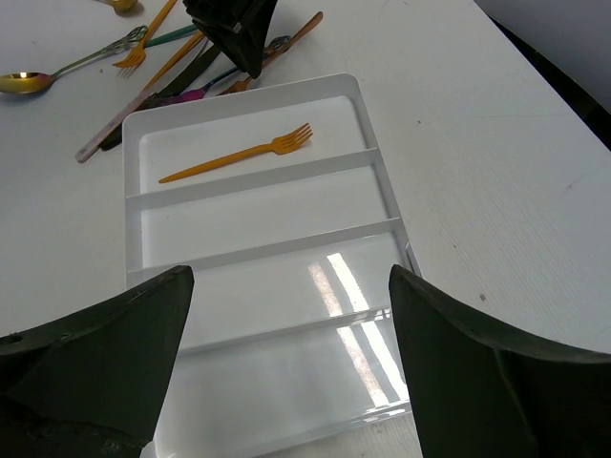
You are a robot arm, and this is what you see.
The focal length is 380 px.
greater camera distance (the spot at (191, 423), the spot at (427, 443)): The spot at (191, 423).
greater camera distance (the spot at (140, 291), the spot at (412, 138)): The spot at (412, 138).
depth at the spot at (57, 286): 380 millimeters.
